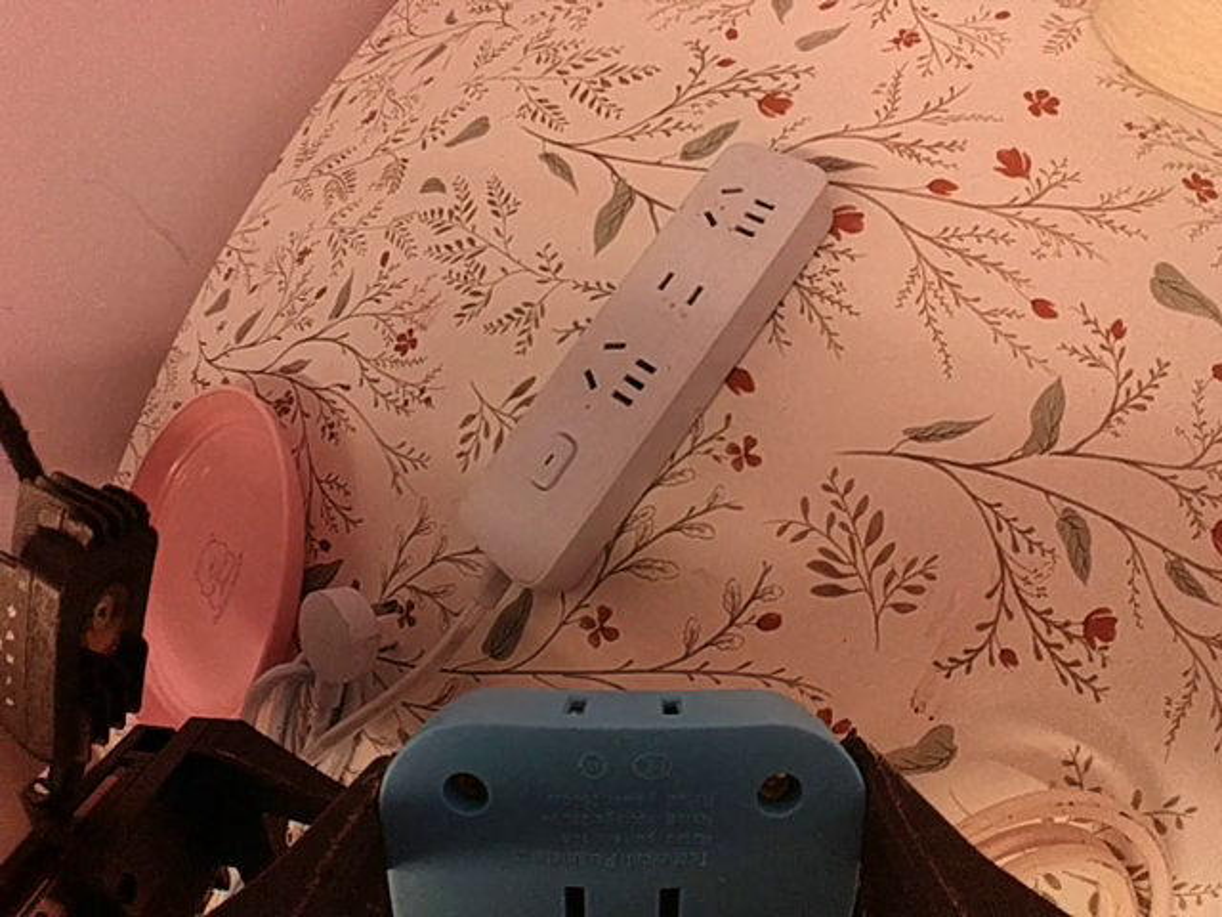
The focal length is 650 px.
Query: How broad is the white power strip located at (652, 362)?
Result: Around 4.8 centimetres.
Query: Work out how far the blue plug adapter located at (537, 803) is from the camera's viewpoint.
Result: Around 7.2 centimetres.
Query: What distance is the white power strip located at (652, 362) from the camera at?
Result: Around 20.5 centimetres.
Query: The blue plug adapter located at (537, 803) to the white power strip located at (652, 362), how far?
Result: Around 15.3 centimetres.
